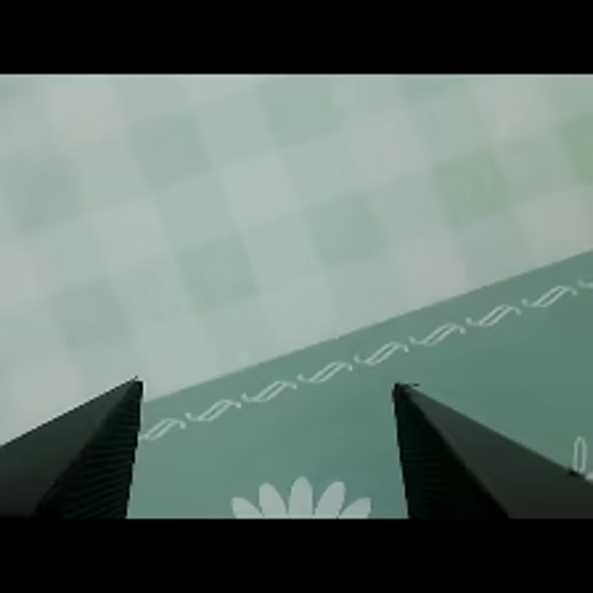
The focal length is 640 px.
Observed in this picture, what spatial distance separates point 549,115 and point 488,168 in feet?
0.152

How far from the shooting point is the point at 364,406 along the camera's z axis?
0.377 m

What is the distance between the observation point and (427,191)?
36.8cm

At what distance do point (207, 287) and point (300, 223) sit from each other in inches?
2.56

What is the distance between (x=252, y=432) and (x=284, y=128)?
179 mm

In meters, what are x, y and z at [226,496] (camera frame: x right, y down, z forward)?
(-0.030, 0.114, 0.383)

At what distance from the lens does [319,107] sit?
1.196ft

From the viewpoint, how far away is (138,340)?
372 millimetres

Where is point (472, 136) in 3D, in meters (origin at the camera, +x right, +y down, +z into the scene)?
(0.113, -0.099, 0.367)

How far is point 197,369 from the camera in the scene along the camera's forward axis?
1.228 feet

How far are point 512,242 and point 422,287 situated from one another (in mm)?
59

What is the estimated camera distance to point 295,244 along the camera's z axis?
369 mm

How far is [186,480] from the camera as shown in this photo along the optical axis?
1.253 feet

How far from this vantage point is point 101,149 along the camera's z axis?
1.190 feet

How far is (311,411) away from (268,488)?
0.176 ft

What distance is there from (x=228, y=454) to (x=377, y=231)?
15.8cm

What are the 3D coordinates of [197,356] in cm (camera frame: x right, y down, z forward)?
(-4.6, 2.9, 37.3)

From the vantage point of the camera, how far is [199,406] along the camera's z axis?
37.7 centimetres
